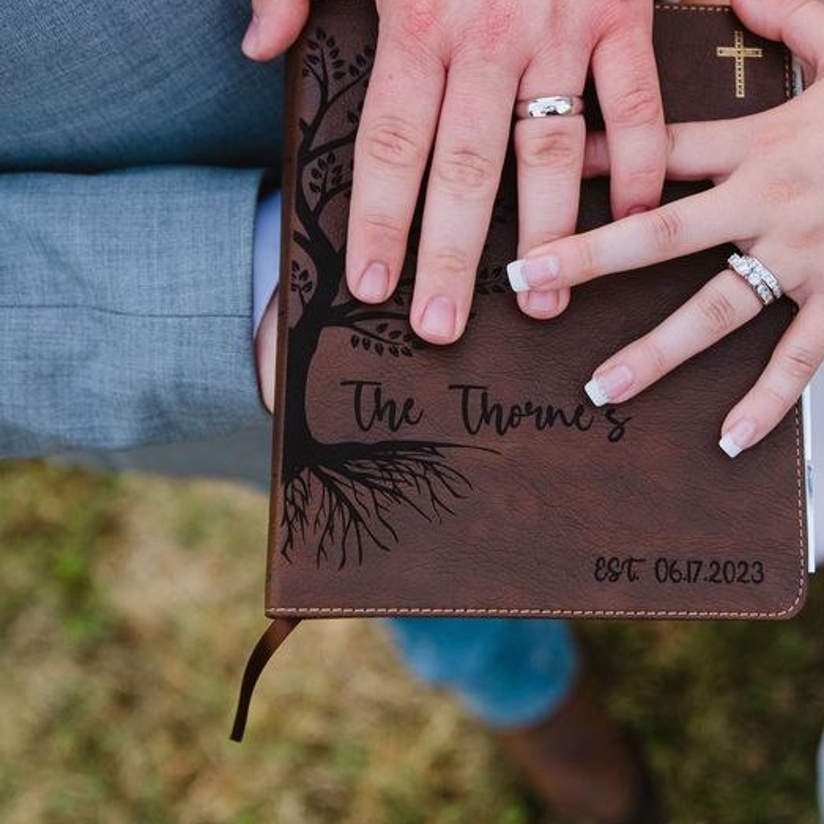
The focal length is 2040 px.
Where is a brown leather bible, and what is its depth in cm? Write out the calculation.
Pixel: (515, 397)
Opposite edges: (303, 33), (642, 616)
Size in the image = sqrt((642 - 303)**2 + (616 - 33)**2) = 674 px
Real size ~ 23.1 cm
Distance from the camera = focal length * real size / size in the image = 2040 * 23.1 / 674 = 69.9 cm
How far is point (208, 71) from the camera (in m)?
0.745
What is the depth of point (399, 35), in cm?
69.6
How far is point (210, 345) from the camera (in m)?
0.729
